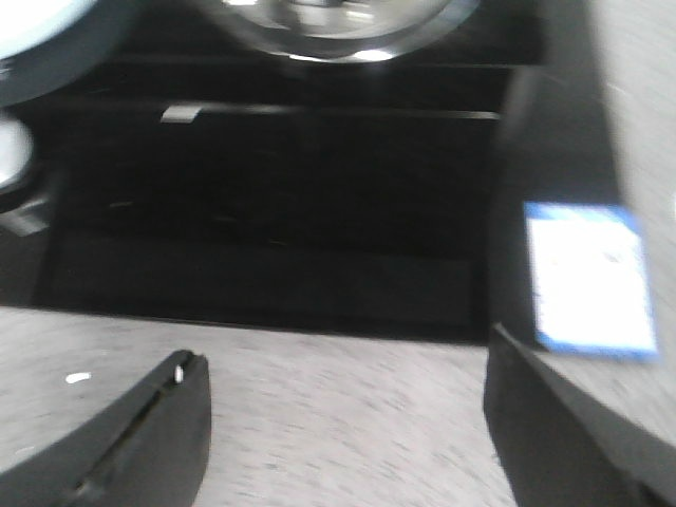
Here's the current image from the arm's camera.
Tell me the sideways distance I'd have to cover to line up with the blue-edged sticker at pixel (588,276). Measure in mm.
right 111
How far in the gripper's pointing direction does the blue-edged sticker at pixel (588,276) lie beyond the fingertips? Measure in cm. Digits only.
11.9
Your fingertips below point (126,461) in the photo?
no
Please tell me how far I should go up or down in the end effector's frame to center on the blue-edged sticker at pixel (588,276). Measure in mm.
down 27
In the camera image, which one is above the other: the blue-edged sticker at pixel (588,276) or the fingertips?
the blue-edged sticker at pixel (588,276)
